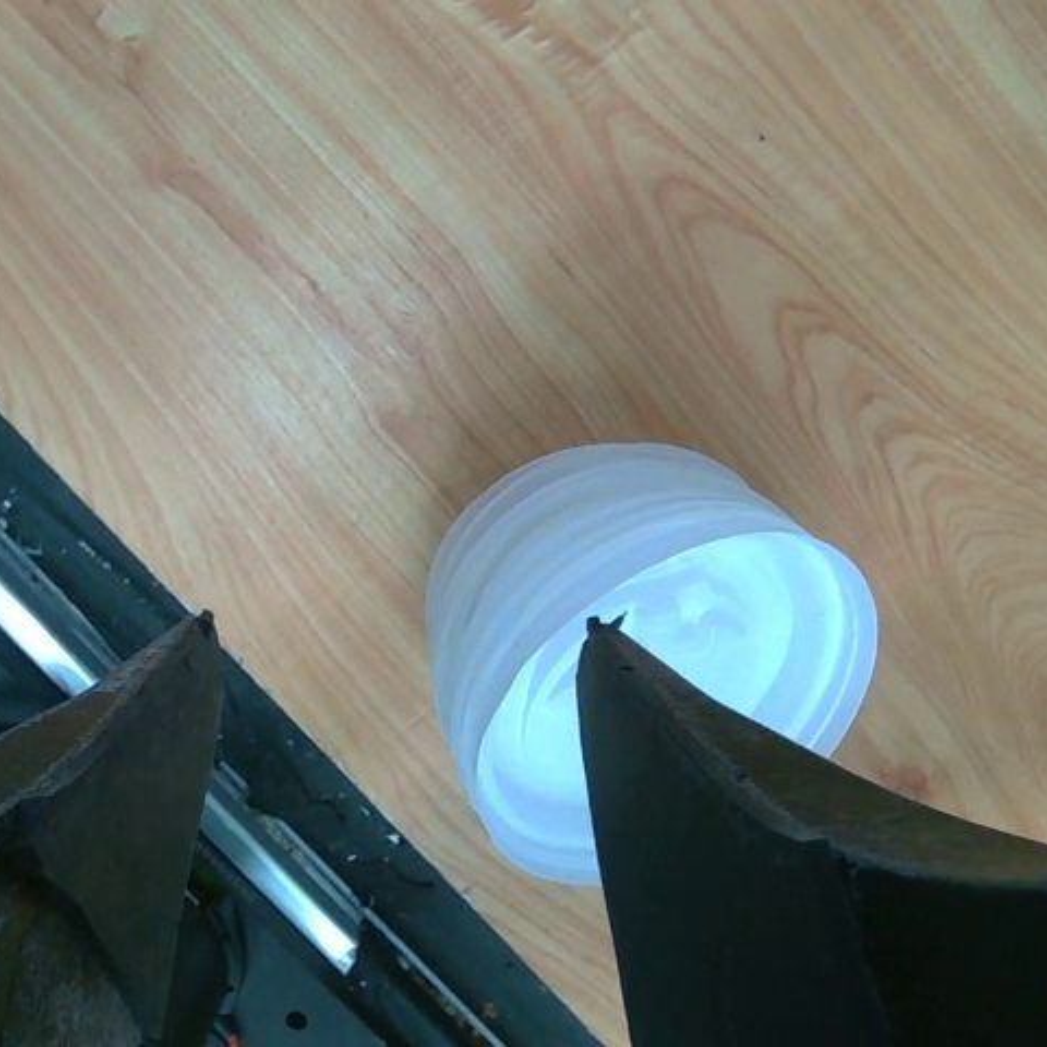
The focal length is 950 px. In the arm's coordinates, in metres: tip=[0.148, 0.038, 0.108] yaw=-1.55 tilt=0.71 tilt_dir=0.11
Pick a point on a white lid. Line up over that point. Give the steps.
White lid: at (622, 528)
Spot straight below the gripper: (426, 527)
Error right in the image ≈ 0.040 m
Error up in the image ≈ 0.013 m
Image right, in the arm's axes = (cos(yaw), sin(yaw)) = (cos(-1.55), sin(-1.55)) = (0.021, -1.000)
Image up, in the arm's axes = (-sin(yaw), cos(yaw)) = (1.000, 0.021)
Move = error right * image right + error up * image up = 0.040 * (0.021, -1.000) + 0.013 * (1.000, 0.021) = (0.014, -0.040) m
New position = tip + move = (0.148, 0.038) + (0.014, -0.040) = (0.162, -0.002) m
Length of the move = sqrt(0.014^2 + (-0.040)^2) = 0.042 m
Already lined up (within 0.02 m)? 0.042 >= 0.02, so no
